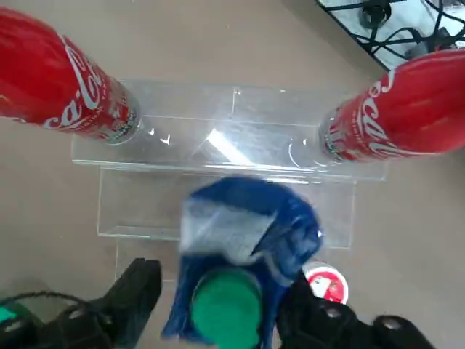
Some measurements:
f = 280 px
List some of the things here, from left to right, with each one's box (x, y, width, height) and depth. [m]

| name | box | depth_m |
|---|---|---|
| red Coca-Cola bottle | [0, 7, 140, 136] | 0.128 |
| clear acrylic display stand | [72, 80, 315, 196] | 0.246 |
| white and red round container | [302, 261, 47, 43] | 0.294 |
| red Coca-Cola bottle | [319, 49, 146, 113] | 0.126 |

